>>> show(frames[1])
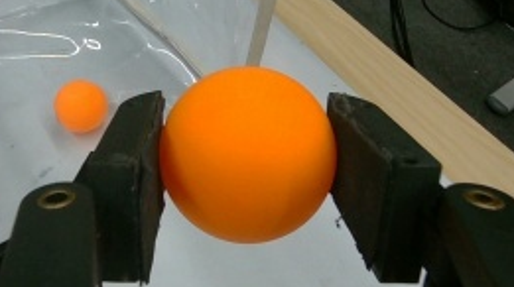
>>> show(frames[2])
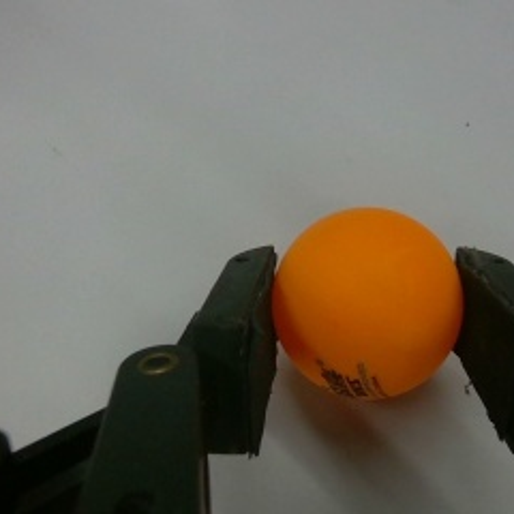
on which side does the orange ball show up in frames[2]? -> right
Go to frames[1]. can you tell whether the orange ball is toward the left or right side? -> left
